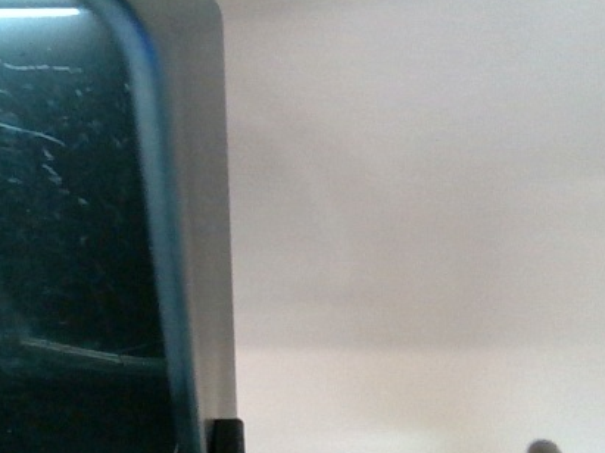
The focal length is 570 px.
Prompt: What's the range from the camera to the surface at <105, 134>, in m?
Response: The depth is 0.162m.

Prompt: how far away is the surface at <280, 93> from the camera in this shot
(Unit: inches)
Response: Its depth is about 11.2in.

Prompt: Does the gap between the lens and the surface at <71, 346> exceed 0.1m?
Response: yes

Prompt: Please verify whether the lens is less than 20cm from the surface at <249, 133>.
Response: no

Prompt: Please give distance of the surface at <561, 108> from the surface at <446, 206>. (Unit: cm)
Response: Around 7.5cm.

